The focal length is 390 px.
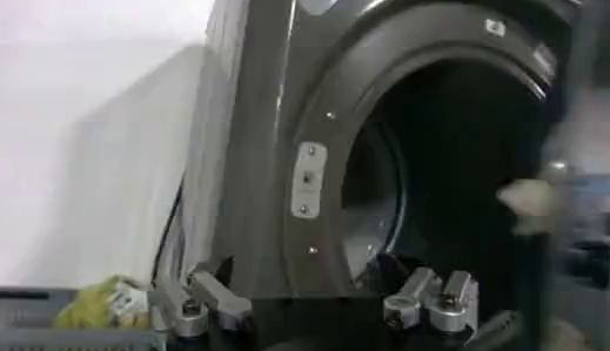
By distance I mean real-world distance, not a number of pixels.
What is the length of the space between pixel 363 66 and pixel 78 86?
0.893 m

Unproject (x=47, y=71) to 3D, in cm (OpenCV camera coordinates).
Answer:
(-67.3, -27.3, 98.5)

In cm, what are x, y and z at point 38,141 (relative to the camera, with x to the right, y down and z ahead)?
(-68.9, -8.8, 97.3)

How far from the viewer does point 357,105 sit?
0.441 metres

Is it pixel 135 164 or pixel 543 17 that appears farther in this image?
pixel 135 164

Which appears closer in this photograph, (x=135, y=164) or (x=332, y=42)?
(x=332, y=42)

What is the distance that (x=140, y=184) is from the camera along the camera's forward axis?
3.497ft

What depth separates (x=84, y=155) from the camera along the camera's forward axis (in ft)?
3.335

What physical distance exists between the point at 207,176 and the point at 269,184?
0.097m

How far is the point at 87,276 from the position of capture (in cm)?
100.4

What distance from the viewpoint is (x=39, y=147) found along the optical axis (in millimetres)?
974

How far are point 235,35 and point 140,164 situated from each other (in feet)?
2.419

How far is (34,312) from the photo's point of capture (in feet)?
3.006

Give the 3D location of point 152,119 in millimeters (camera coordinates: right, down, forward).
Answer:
(-434, -160, 1085)

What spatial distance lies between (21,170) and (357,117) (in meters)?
0.936

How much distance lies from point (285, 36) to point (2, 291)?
97.3 centimetres

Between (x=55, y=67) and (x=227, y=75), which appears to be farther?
(x=55, y=67)

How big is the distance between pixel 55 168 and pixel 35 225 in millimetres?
154

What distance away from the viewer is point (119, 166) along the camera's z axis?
3.445 feet

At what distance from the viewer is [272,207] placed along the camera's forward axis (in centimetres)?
40.4

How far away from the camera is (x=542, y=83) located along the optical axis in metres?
0.559
